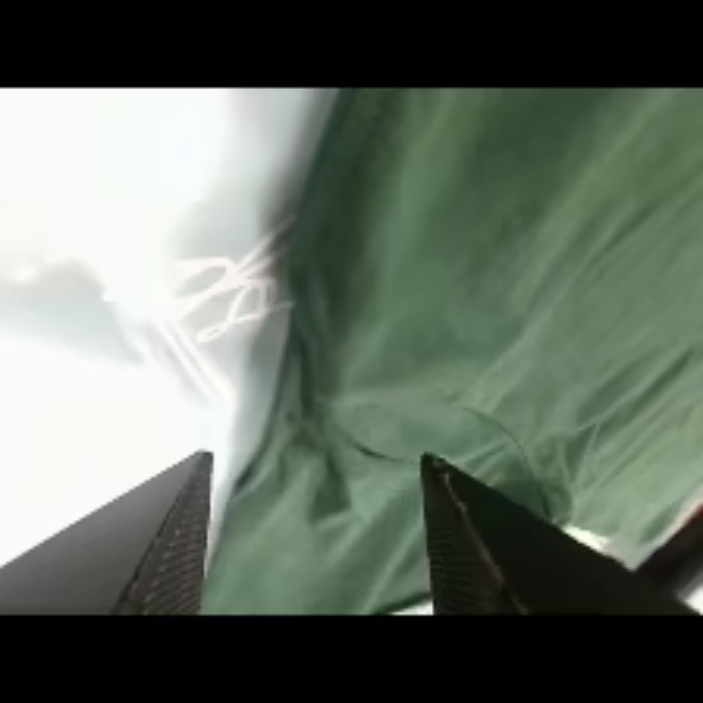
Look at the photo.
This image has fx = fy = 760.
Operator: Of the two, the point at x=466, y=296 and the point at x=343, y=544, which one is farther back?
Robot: The point at x=343, y=544
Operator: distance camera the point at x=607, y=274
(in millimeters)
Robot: 291 millimetres
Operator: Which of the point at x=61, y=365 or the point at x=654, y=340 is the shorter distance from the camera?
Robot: The point at x=61, y=365
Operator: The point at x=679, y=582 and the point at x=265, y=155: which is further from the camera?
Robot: The point at x=679, y=582
